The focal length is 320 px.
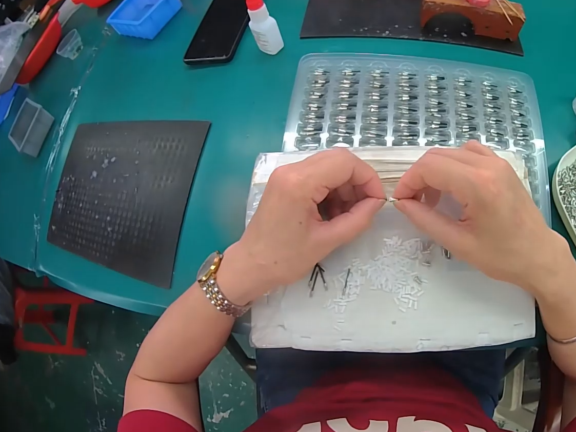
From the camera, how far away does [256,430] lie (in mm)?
268

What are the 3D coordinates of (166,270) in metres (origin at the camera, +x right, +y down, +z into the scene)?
(-0.143, 0.060, 0.342)

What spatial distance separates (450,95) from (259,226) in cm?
23.0

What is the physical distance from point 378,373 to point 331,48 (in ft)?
1.351

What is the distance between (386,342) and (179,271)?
0.764ft

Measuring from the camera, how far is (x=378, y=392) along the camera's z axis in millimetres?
302

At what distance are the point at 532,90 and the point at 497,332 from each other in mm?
266

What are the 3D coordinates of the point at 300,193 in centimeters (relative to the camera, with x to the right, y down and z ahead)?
(0.8, -1.5, 21.1)

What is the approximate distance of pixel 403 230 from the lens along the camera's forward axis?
252mm

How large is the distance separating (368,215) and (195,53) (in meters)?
0.348

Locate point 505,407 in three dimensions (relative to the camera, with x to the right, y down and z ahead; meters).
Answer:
(0.641, 0.617, 0.675)

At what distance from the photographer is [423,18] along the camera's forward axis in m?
0.322

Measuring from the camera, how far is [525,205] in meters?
0.166

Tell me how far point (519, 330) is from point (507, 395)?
777mm

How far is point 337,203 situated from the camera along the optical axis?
0.859 ft

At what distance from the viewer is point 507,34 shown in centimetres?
29.1

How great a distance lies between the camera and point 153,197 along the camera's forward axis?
367 mm

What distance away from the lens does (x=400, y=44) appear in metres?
0.335
